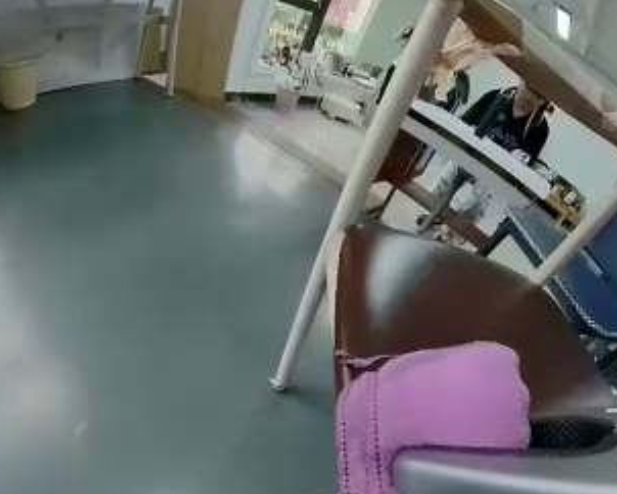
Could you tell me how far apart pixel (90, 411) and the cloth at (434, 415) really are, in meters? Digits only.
0.618
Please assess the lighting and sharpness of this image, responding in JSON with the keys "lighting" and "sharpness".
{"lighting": "The room is fairly bright, with visible reflections on the floor.", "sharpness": "The image is somewhat soft, and fine detail in the background is indistinct."}
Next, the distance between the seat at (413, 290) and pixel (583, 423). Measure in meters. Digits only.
0.210
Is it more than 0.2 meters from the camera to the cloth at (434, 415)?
No
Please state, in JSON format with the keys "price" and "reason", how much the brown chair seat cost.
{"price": null, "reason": "The cost of the seat cannot be determined from the photograph, as no price information is visible."}
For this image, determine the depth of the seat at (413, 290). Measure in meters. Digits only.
0.291
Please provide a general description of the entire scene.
The photograph shows a tilted view of an indoor room with a smooth grey-green floor, with a glossy brown seat and a pink-purple cloth in the foreground. Pale poles or legs rise near the seat, and people are visible by a table in the background. Further back, there are a window or glass opening, various items along the wall, and a light-coloured bin at the left.
